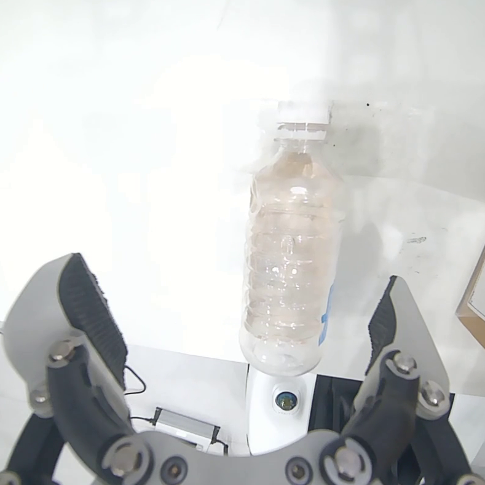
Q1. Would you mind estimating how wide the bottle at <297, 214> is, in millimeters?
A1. About 59 millimeters

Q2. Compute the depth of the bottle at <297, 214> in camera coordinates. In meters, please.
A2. About 0.172 meters

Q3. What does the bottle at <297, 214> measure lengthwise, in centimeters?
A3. About 17.3 centimeters

